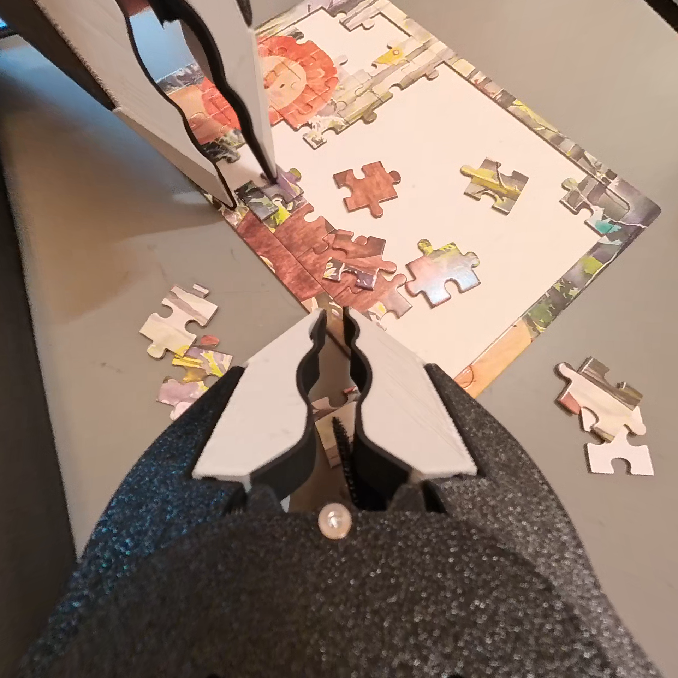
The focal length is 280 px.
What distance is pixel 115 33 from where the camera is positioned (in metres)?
0.111

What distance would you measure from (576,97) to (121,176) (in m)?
0.324

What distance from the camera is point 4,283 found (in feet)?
0.517

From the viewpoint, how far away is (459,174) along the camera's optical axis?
0.623ft

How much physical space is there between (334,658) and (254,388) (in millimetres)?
61

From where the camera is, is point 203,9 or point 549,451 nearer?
point 203,9

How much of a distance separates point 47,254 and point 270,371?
0.185 meters

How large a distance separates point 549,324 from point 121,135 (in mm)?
303

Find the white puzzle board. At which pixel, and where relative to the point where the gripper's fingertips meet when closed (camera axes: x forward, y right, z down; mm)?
(440, 147), offset (43, 71, -117)

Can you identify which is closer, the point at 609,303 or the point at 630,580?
the point at 630,580

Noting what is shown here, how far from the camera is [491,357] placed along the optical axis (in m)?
0.159

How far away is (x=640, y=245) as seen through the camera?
177 mm

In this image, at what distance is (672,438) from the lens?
5.87 inches

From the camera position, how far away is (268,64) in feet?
0.696

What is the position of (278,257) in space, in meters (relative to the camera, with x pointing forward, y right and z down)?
(0.174, -0.037, -0.050)

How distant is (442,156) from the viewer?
193mm

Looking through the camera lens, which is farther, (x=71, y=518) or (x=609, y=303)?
(x=609, y=303)

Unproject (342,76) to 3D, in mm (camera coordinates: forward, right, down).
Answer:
(210, 2, -193)
